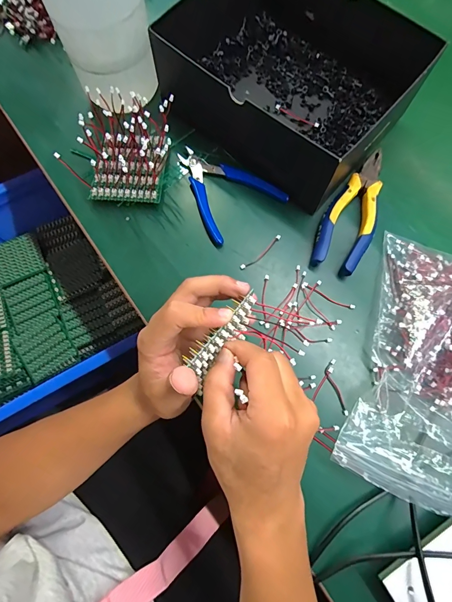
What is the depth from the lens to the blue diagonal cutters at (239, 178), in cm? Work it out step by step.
Edges: (177, 154), (288, 200)
Physical span across the view ≈ 13.6 cm
Apparent span = √((288 − 177)² + (200 − 154)²) = 120 px
Focal length ≈ 330 px
Distance from the camera = focal length × physical span / apparent span = 330 × 13.6 / 120 = 37.4 cm
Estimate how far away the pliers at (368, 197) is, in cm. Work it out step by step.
Edges: (380, 149), (338, 275)
Physical span across the view ≈ 14.6 cm
Apparent span = √((380 − 338)² + (275 − 149)²) = 133 px
Distance from the camera = focal length × physical span / apparent span = 330 × 14.6 / 133 = 36.2 cm
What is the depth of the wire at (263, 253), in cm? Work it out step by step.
Edges: (241, 270), (281, 237)
Physical span across the view ≈ 5.6 cm
Apparent span = √((281 − 241)² + (270 − 237)²) = 52 px
Distance from the camera = focal length × physical span / apparent span = 330 × 5.6 / 52 = 35.5 cm
